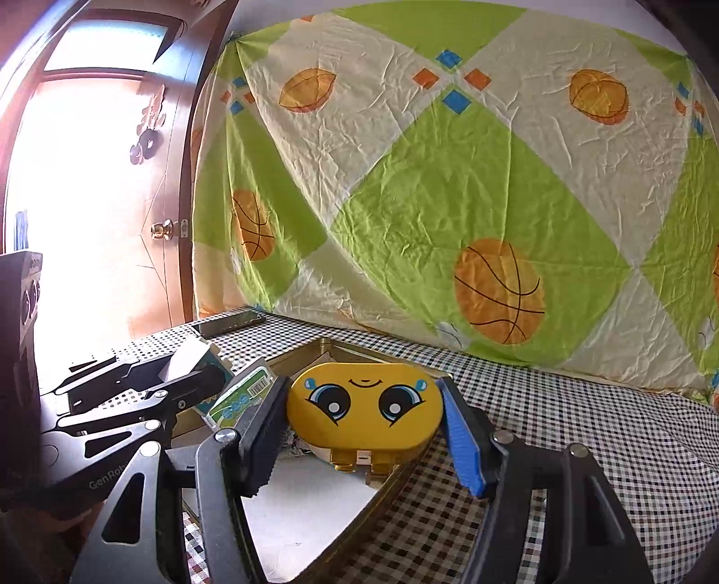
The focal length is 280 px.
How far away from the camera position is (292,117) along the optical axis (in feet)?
1.487

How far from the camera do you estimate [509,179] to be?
0.337m

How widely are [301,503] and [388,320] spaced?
375mm

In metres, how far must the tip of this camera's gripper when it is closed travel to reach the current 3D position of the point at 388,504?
0.124

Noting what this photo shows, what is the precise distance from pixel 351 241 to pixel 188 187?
548 millimetres

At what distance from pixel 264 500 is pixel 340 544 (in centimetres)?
8.9

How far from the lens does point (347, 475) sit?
210 mm

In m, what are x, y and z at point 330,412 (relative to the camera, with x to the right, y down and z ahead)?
(-0.012, 0.039, 0.100)

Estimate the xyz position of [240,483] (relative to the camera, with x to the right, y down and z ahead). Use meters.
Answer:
(-0.034, 0.048, 0.060)

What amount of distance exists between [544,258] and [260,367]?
402 mm

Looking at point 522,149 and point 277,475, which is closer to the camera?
point 277,475

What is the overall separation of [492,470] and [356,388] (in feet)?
0.200

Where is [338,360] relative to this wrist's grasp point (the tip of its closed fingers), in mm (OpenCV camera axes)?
(-36, 37, 264)

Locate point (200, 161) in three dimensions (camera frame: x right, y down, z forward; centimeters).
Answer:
(-43.1, -39.2, 56.1)

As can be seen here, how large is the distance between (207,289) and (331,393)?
0.703 metres

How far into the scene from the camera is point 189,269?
2.257ft

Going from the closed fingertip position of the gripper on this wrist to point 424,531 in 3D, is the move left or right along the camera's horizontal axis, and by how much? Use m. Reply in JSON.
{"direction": "right", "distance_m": 0.046}

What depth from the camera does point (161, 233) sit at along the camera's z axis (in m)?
0.641

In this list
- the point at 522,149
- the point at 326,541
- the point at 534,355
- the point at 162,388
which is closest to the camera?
the point at 162,388

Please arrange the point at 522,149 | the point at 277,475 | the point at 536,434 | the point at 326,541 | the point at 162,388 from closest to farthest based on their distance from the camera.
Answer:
1. the point at 162,388
2. the point at 326,541
3. the point at 277,475
4. the point at 536,434
5. the point at 522,149

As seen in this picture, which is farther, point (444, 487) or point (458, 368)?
point (458, 368)

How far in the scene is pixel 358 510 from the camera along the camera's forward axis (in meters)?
0.174

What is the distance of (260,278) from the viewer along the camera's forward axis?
0.572 metres

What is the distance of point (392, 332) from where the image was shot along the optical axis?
0.519 meters

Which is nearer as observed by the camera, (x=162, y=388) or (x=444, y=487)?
(x=162, y=388)

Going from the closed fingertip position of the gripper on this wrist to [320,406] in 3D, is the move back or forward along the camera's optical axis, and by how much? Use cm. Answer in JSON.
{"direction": "back", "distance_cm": 2.8}

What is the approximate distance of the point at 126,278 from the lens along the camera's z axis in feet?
2.988
